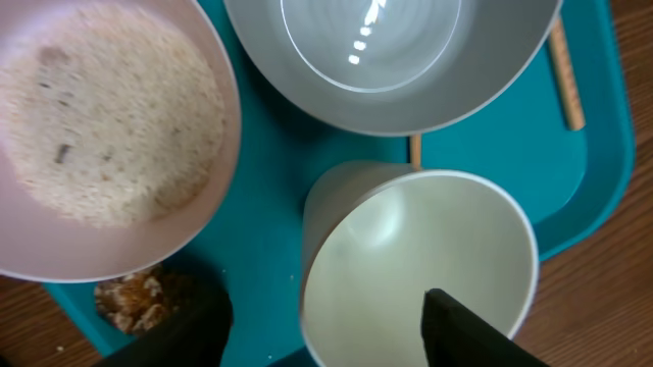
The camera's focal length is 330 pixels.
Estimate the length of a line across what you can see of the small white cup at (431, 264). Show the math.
Real size ≈ 7.3 cm
Opposite edges: (302, 264), (538, 264)
Apparent size = 538 − 302 = 236 px
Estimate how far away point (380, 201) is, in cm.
17.4
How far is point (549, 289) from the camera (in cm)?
22.2
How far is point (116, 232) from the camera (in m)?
0.141
